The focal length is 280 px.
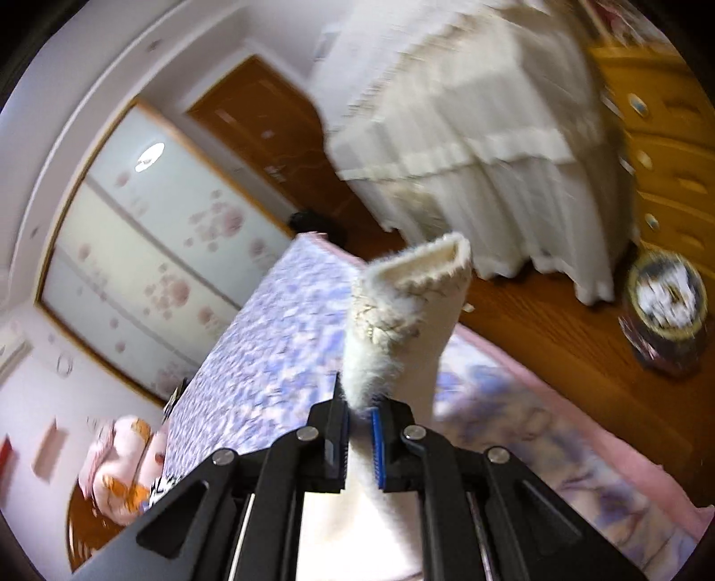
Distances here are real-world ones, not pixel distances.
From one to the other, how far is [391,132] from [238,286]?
168.6 cm

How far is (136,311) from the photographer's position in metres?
1.78

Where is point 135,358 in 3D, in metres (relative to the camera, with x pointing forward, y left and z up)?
(1.913, 2.111, -0.488)

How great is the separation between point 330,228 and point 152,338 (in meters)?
1.90

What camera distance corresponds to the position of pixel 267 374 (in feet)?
2.27

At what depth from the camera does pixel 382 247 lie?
1877 millimetres

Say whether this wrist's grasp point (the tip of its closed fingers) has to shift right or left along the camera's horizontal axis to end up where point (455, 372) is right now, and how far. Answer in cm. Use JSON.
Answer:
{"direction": "right", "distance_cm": 11.7}

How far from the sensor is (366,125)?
0.97 metres

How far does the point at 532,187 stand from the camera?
0.56m

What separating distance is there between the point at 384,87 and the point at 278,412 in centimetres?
104.8

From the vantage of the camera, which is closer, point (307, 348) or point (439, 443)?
point (439, 443)

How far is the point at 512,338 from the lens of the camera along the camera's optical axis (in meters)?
0.85

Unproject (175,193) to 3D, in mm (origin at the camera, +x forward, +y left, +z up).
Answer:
(1583, 1368, 851)

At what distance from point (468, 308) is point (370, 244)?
1146mm

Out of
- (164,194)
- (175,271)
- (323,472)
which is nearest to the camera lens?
(323,472)

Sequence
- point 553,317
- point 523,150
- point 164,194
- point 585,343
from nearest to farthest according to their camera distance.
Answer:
point 523,150 < point 585,343 < point 553,317 < point 164,194

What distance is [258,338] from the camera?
949 mm

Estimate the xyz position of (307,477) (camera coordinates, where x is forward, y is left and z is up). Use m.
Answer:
(0.065, 0.014, -0.047)

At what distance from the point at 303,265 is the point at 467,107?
30.51 inches

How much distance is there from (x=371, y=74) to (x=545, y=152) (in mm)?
726

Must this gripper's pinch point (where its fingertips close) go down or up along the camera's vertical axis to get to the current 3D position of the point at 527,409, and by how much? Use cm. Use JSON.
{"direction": "down", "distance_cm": 6.8}

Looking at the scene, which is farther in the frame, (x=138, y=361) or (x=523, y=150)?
(x=138, y=361)

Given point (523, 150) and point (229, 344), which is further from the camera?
point (229, 344)

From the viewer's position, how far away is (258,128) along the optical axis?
209.9cm

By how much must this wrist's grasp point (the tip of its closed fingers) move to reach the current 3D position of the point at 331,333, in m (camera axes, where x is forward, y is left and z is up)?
(0.439, 0.058, -0.019)

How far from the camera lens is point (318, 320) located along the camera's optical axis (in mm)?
650

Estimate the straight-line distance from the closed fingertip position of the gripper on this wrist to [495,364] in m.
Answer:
0.23
